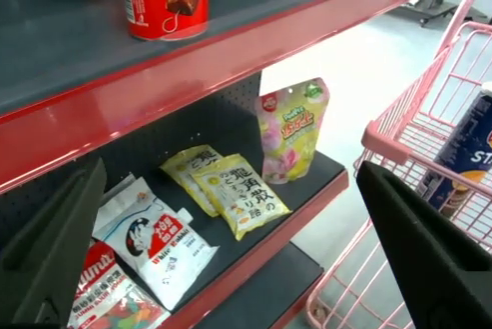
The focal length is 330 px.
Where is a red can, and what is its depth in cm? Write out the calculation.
Pixel: (162, 19)
Endpoints: (128, 20), (207, 20)
Size in pixels = 207 - 128 = 79 px
True size: about 6.0 cm
Distance from the camera = focal length * true size / size in pixels = 330 * 6.0 / 79 = 25.1 cm
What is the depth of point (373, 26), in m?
2.676
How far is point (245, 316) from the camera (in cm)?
88.6
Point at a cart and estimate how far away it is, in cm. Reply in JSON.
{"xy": [356, 309], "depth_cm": 99.3}
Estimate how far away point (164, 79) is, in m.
0.241
